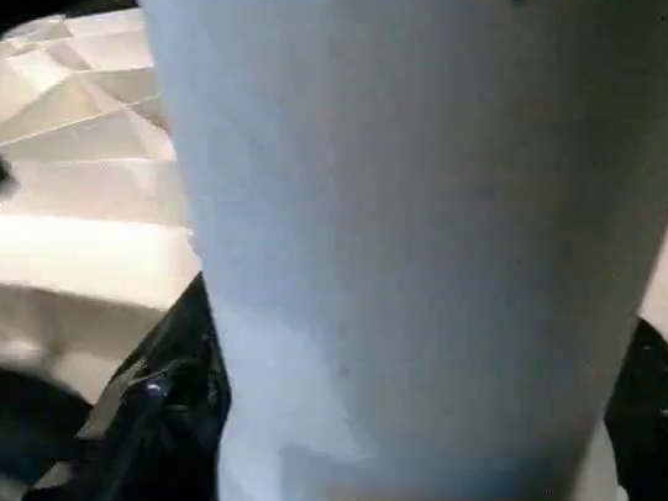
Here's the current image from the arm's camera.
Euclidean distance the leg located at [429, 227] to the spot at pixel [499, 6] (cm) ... 2.0
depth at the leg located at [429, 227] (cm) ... 4.8
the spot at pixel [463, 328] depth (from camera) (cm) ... 5.4
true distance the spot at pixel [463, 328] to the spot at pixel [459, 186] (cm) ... 1.7
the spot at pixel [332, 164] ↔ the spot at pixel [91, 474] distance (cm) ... 4.7
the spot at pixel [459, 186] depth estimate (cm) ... 4.5
